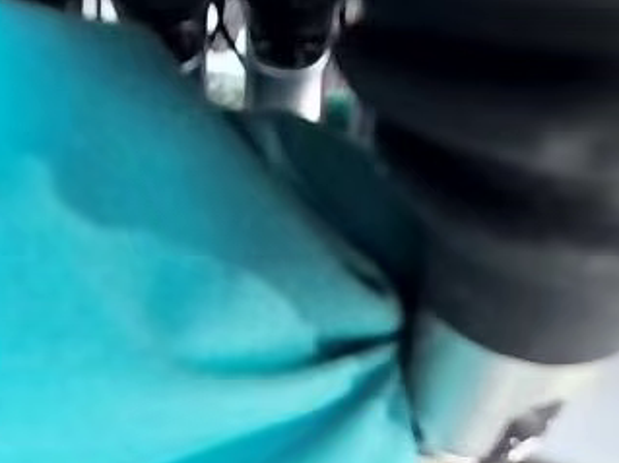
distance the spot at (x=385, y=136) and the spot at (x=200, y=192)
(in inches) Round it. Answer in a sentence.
It's about 1 inch.
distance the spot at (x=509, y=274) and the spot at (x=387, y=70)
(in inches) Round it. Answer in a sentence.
It's about 1 inch.
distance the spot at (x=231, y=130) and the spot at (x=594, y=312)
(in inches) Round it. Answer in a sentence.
It's about 2 inches.
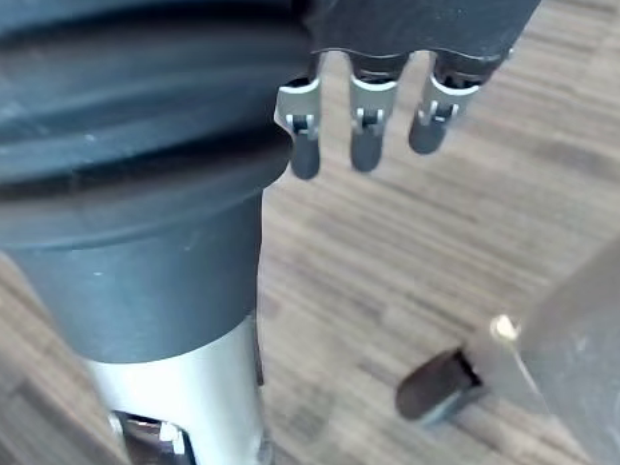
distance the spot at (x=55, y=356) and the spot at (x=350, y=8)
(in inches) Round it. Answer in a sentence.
It's about 31 inches.
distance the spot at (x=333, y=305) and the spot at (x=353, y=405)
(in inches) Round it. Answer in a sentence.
It's about 5 inches.
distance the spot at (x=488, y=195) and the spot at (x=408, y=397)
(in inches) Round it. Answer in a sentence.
It's about 11 inches.
